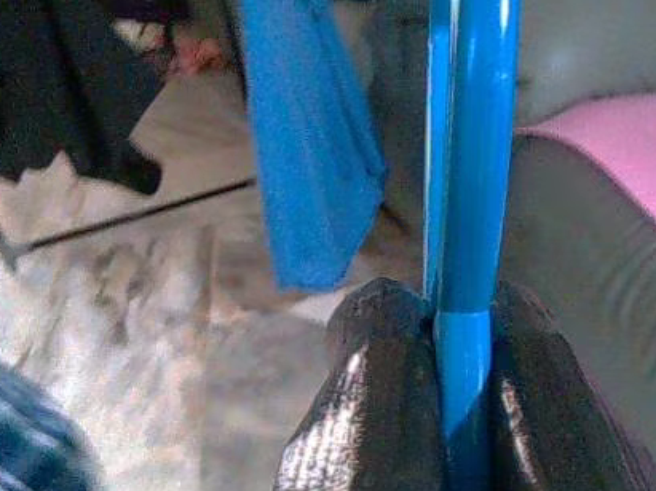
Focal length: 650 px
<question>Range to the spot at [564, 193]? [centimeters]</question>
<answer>That's 72.4 centimeters.</answer>
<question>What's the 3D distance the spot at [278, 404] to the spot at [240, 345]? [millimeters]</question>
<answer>Close to 137 millimeters.</answer>
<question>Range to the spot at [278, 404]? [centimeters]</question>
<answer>Somewhere near 98.2 centimeters.</answer>
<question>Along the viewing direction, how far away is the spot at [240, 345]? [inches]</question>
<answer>Roughly 42.2 inches from the viewpoint.</answer>
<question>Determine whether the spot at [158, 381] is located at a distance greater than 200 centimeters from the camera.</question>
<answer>No</answer>
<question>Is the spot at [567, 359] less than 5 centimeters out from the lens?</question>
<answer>No</answer>
